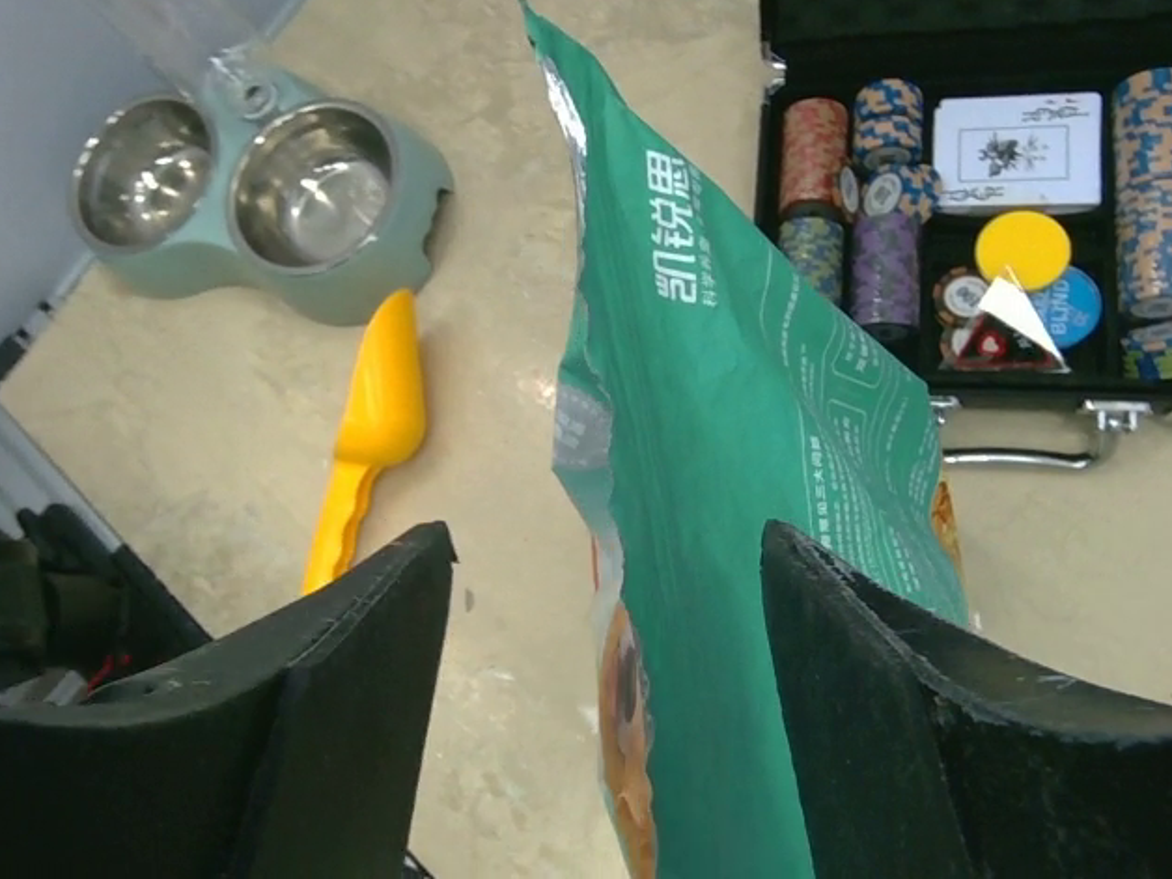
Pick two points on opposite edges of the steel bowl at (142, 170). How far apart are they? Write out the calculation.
True size ~ 12.5 cm
Edges: (83, 234), (200, 116)
Apparent size = sqrt((200 - 83)**2 + (234 - 116)**2) = 166 px
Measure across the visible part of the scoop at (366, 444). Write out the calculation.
True size ~ 4.6 cm
Edges: (338, 437), (411, 455)
Apparent size = sqrt((411 - 338)**2 + (455 - 437)**2) = 75 px
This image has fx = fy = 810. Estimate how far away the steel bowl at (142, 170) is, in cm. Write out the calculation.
Distance from the camera = focal length * true size / apparent size = 810 * 12.5 / 166 = 61.0 cm
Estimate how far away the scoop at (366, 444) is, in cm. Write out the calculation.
Distance from the camera = focal length * true size / apparent size = 810 * 4.6 / 75 = 49.7 cm
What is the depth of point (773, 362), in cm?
18.9
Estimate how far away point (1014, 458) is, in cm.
45.8
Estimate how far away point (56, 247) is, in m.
0.688
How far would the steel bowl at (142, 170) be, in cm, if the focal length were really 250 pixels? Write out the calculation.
Distance from the camera = focal length * true size / apparent size = 250 * 12.5 / 166 = 18.8 cm
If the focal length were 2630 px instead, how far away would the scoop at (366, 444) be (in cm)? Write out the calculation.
Distance from the camera = focal length * true size / apparent size = 2630 * 4.6 / 75 = 161.3 cm
